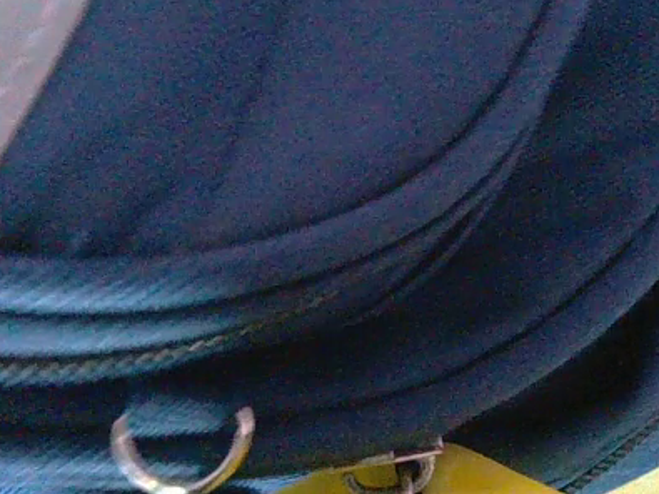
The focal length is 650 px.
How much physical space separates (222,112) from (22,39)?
0.063 feet

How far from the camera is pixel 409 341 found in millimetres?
76

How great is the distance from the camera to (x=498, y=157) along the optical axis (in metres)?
0.069

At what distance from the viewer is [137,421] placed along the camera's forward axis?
7.0cm

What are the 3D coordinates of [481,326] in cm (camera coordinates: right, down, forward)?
(1.8, 1.0, 7.7)

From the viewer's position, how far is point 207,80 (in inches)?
2.64

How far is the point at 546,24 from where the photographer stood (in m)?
0.067

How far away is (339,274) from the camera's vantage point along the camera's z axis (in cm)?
6.8

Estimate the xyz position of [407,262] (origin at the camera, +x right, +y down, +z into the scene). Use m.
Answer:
(0.009, 0.002, 0.074)

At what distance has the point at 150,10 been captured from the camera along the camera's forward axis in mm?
65

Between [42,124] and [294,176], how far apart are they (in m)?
0.024

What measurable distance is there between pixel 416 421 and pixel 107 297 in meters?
0.036

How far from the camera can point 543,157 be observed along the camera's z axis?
0.080 metres

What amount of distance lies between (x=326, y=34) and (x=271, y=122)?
11 mm

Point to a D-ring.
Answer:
(179, 448)
